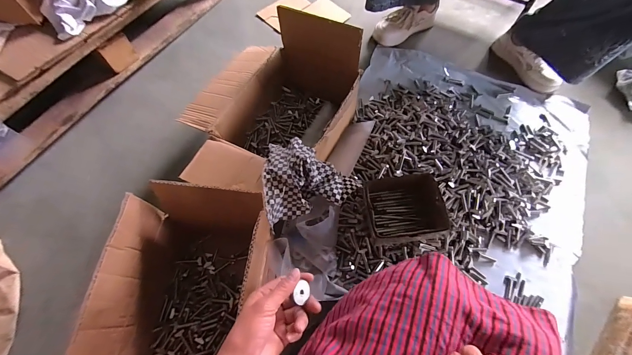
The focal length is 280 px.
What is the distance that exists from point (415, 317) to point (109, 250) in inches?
18.22

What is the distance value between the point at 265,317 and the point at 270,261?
26.2 cm

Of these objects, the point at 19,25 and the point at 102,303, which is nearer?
the point at 102,303

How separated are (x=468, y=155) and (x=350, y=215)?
1.201 feet

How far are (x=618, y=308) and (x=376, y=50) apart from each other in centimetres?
97.4

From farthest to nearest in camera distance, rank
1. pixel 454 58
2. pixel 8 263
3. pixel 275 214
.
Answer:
pixel 454 58
pixel 8 263
pixel 275 214

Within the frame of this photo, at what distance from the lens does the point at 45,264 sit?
751mm

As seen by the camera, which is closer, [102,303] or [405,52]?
[102,303]

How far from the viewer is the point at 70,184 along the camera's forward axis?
0.87 m

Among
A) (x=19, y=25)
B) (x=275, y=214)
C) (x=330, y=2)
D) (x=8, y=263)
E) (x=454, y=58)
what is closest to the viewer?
(x=275, y=214)

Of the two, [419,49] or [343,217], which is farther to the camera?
[419,49]

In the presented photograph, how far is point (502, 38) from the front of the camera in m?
0.99

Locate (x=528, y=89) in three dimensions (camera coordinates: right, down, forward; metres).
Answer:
(0.727, -0.302, 0.964)

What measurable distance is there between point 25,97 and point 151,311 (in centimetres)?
65.4

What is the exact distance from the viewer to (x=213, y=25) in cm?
104.3

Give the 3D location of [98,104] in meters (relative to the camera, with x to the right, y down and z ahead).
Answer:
(-0.705, -0.237, 0.914)

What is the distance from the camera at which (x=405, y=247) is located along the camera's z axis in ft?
2.12

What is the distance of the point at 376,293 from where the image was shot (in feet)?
1.28

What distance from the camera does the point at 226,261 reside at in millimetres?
707

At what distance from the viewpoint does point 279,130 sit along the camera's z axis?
800mm

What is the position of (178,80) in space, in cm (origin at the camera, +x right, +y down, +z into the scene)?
(-49.3, -34.6, 101.1)

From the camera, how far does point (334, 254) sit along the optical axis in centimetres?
67.5
